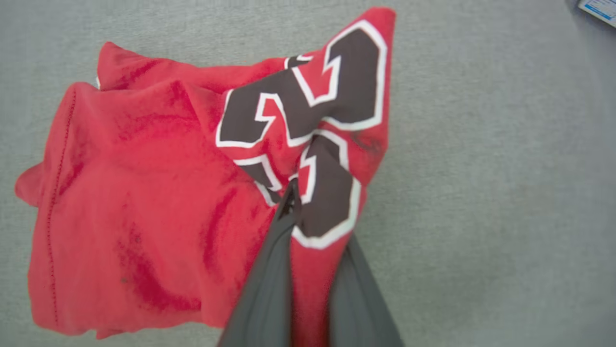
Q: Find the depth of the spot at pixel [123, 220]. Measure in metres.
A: I'd estimate 0.120 m.
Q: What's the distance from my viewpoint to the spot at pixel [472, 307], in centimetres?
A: It's 14.2 cm away.
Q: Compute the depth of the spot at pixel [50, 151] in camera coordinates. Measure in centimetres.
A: Somewhere near 13.2 cm.
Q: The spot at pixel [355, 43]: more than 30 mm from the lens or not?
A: yes
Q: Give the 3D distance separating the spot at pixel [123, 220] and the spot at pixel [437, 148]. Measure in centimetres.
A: The distance is about 19.4 cm.
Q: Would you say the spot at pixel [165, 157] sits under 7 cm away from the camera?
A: no
